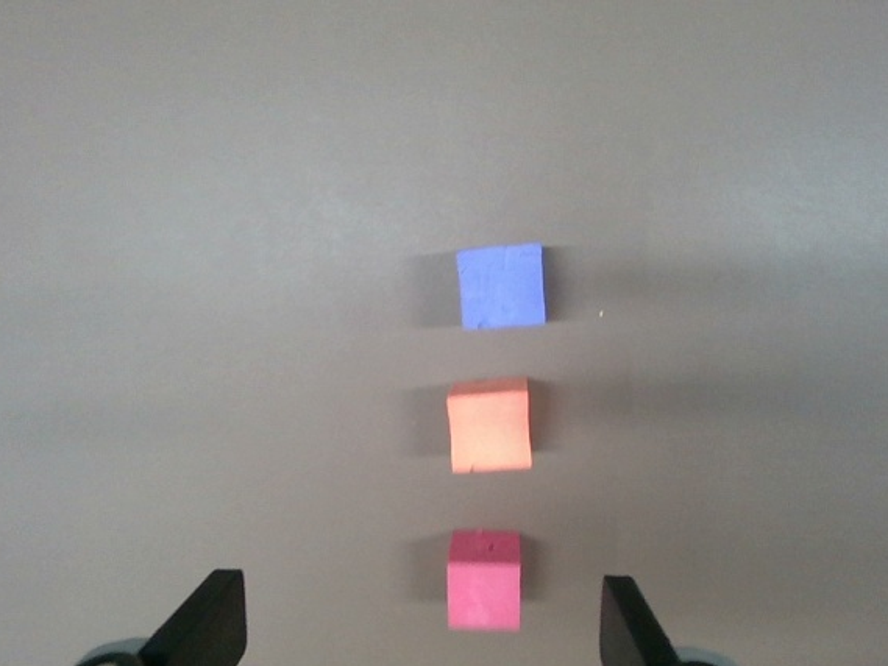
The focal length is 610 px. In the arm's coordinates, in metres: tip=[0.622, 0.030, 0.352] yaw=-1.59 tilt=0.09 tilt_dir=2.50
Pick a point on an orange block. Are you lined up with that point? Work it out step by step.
Orange block: pixel (490, 425)
Where the gripper would land: (470, 396)
Offset right in the picture ~ 0.015 m
Offset up in the picture ~ -0.022 m
Picture right, in the arm's axes = (cos(yaw), sin(yaw)) = (cos(-1.59), sin(-1.59)) = (-0.019, -1.000)
Picture up, in the arm's axes = (-sin(yaw), cos(yaw)) = (1.000, -0.019)
Move = offset right * picture right + offset up * picture up = 0.015 * (-0.019, -1.000) + (-0.022) * (1.000, -0.019) = (-0.022, -0.015) m
New position = tip + move = (0.622, 0.030) + (-0.022, -0.015) = (0.600, 0.015) m
Distance to move = sqrt((-0.022)**2 + (-0.015)**2) = 0.027 m
Lined up (within 0.02 m)? 0.027 >= 0.02, so no
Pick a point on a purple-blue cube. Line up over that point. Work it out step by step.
Purple-blue cube: pixel (500, 284)
Where the gripper would land: (470, 396)
Offset right in the picture ~ 0.023 m
Offset up in the picture ~ 0.084 m
Picture right, in the arm's axes = (cos(yaw), sin(yaw)) = (cos(-1.59), sin(-1.59)) = (-0.019, -1.000)
Picture up, in the arm's axes = (-sin(yaw), cos(yaw)) = (1.000, -0.019)
Move = offset right * picture right + offset up * picture up = 0.023 * (-0.019, -1.000) + 0.084 * (1.000, -0.019) = (0.084, -0.025) m
New position = tip + move = (0.622, 0.030) + (0.084, -0.025) = (0.706, 0.005) m
Distance to move = sqrt(0.084**2 + (-0.025)**2) = 0.088 m
Lined up before the move (within 0.02 m)? 0.088 >= 0.02, so no
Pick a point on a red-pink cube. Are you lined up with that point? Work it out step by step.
Red-pink cube: pixel (484, 577)
Where the gripper would land: (470, 396)
Offset right in the picture ~ 0.008 m
Offset up in the picture ~ -0.151 m
Picture right, in the arm's axes = (cos(yaw), sin(yaw)) = (cos(-1.59), sin(-1.59)) = (-0.019, -1.000)
Picture up, in the arm's axes = (-sin(yaw), cos(yaw)) = (1.000, -0.019)
Move = offset right * picture right + offset up * picture up = 0.008 * (-0.019, -1.000) + (-0.151) * (1.000, -0.019) = (-0.151, -0.005) m
New position = tip + move = (0.622, 0.030) + (-0.151, -0.005) = (0.471, 0.025) m
Distance to move = sqrt((-0.151)**2 + (-0.005)**2) = 0.151 m
Lined up (within 0.02 m)? 0.151 >= 0.02, so no
